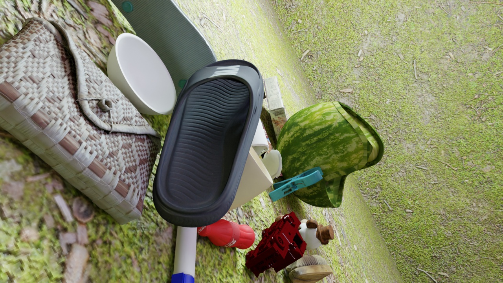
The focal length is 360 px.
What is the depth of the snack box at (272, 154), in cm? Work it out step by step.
Opposite edges: (264, 128), (273, 179)
Real size ≈ 11.9 cm
Size in pixels = sqrt((273 - 264)^2 + (179 - 128)^2) = 52 px
Depth = focal length * real size / size in pixels = 360 * 11.9 / 52 = 82.4 cm
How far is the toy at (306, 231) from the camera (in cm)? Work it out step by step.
Opposite edges: (275, 219), (333, 239)
Real size ≈ 12.1 cm
Size in pixels = sqrt((333 - 275)^2 + (239 - 219)^2) = 61 px
Depth = focal length * real size / size in pixels = 360 * 12.1 / 61 = 71.4 cm
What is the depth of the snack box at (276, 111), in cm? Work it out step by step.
Opposite edges: (264, 78), (278, 136)
Real size ≈ 16.7 cm
Size in pixels = sqrt((278 - 264)^2 + (136 - 78)^2) = 60 px
Depth = focal length * real size / size in pixels = 360 * 16.7 / 60 = 100.2 cm
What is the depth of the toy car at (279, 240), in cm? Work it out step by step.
Opposite edges: (245, 259), (300, 223)
Real size ≈ 11.1 cm
Size in pixels = sqrt((300 - 245)^2 + (259 - 223)^2) = 66 px
Depth = focal length * real size / size in pixels = 360 * 11.1 / 66 = 60.5 cm
